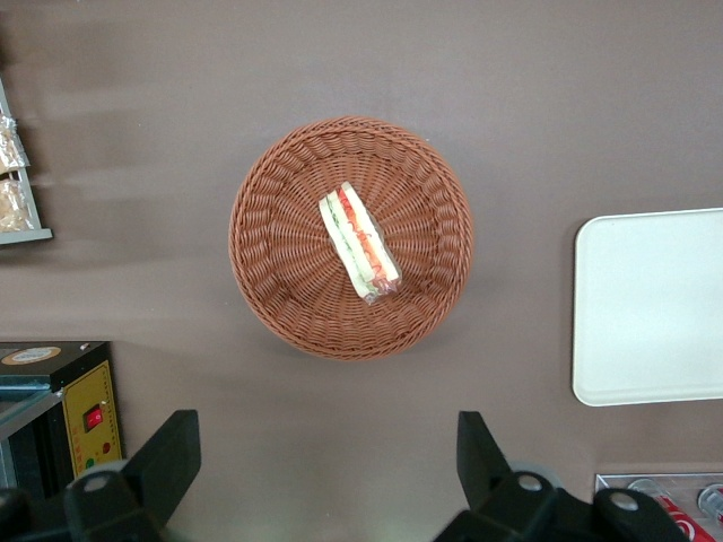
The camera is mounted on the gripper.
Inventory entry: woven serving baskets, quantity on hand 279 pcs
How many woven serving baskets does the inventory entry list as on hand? 279 pcs
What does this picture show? It shows a tabletop seen from above with food and serving items spread around it, and a robot-style gripper at the bottom edge.
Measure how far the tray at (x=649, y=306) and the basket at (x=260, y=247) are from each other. The segment joining the tray at (x=649, y=306) and the basket at (x=260, y=247) has a length of 525 mm.
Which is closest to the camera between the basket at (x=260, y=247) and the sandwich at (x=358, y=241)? Of the basket at (x=260, y=247) and the sandwich at (x=358, y=241), the shallower in depth is the sandwich.
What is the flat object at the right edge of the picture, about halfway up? A white rectangular tray
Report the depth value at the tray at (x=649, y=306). The distance between the lens and the tray at (x=649, y=306) is 589 mm.
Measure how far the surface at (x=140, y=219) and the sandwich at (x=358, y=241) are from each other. The 3D distance between the surface at (x=140, y=219) and the sandwich at (x=358, y=241) comes to 308 mm.
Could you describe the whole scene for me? A round brown woven basket holding a wrapped sandwich sits on a plain grey-brown surface, with a white rectangular tray to its right. A black and yellow machine with a red switch is at the lower left, and part of a rack with wrapped items shows at the left edge. Two black gripper fingers reach in from the bottom, and red and silver cans are partly visible at the lower right.
